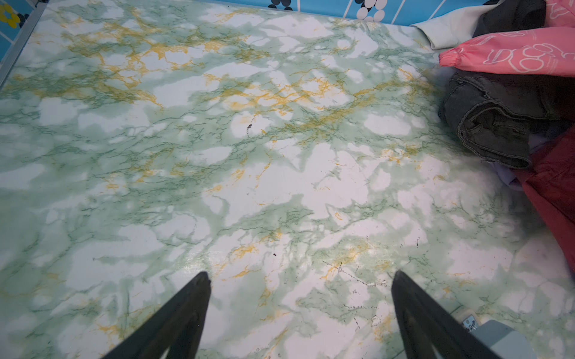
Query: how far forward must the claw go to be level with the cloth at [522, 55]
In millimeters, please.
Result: 260 millimeters
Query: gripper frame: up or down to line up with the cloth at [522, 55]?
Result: up
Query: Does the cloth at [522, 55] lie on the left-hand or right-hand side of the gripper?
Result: right
